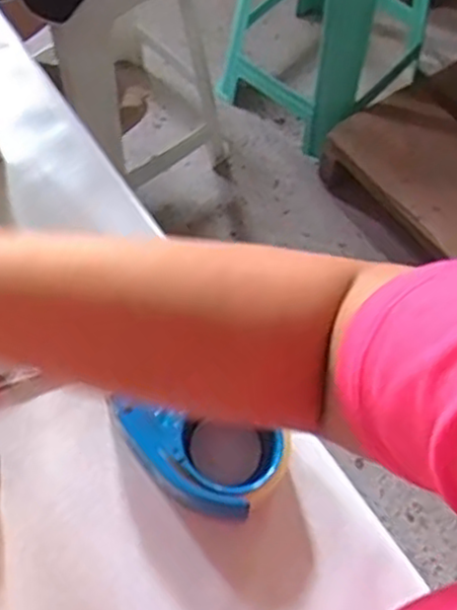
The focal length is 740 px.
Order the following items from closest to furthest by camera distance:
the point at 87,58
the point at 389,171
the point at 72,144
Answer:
the point at 72,144
the point at 87,58
the point at 389,171

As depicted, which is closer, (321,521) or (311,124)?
(321,521)

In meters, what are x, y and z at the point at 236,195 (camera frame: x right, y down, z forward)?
(0.018, -0.246, 1.645)

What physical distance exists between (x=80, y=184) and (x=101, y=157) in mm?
34

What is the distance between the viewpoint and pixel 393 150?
1.46m

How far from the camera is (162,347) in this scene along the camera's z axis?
1.089ft

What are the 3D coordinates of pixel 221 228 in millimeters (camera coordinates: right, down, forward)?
(-15, -171, 1636)

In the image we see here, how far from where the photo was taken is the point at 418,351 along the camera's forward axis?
0.28m

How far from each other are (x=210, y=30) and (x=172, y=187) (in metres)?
0.44

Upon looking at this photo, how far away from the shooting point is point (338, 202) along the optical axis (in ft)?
5.34

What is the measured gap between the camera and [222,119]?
66.83 inches

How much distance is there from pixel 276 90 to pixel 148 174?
343 millimetres

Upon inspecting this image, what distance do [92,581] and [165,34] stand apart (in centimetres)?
135.0

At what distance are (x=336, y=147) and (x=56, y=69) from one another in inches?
23.36

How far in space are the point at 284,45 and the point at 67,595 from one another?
1539 mm

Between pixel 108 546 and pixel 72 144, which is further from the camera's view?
pixel 72 144

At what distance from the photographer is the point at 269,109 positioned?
1.70 meters

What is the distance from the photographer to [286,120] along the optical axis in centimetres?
170.3

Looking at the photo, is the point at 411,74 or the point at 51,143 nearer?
the point at 51,143

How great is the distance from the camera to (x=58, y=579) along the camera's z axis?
572 millimetres

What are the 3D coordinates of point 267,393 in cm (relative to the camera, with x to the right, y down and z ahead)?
(1.8, 4.1, 34.8)

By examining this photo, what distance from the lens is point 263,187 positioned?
65.04 inches

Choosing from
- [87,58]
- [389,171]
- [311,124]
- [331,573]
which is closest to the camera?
[331,573]
